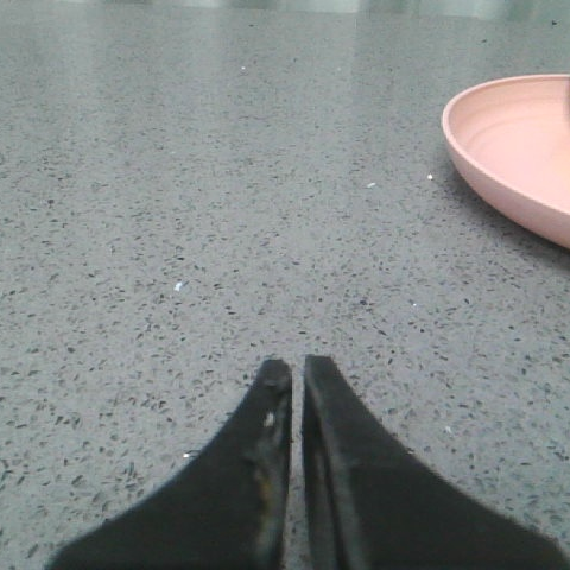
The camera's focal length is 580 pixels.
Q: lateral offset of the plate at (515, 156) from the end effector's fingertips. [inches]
right by 4.9 in

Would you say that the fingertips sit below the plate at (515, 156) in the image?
yes

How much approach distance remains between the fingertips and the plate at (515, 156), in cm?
22.3 cm

